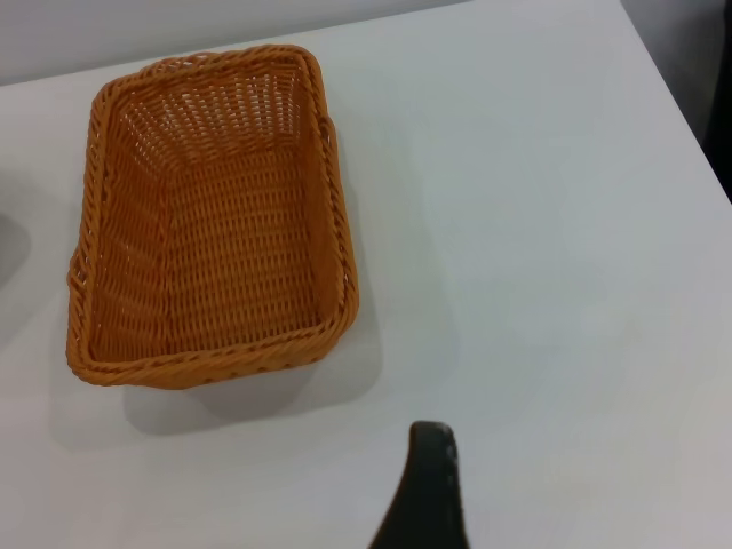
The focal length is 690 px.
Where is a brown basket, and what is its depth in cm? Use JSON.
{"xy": [212, 273], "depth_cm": 60.0}
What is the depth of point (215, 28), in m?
0.791
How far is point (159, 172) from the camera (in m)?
0.667
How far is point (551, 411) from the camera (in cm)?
49.4
